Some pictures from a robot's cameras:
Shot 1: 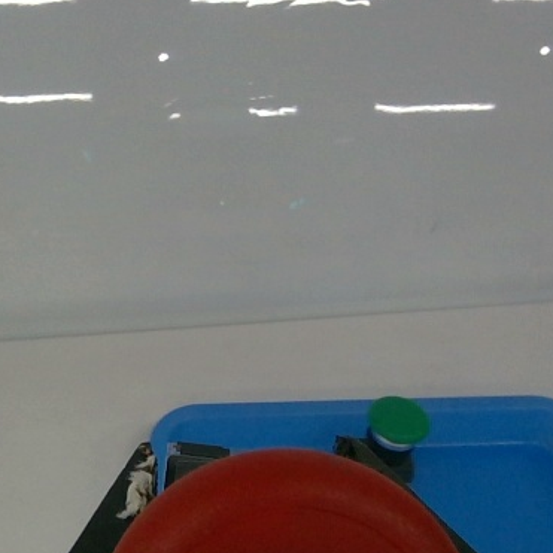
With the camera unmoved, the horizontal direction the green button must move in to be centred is left.
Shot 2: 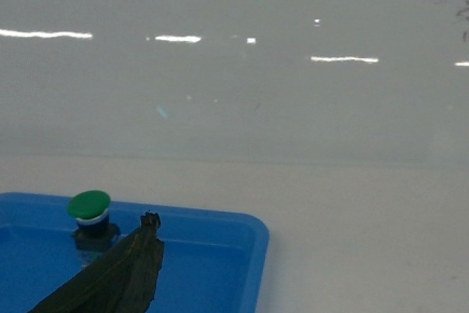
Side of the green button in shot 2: left.
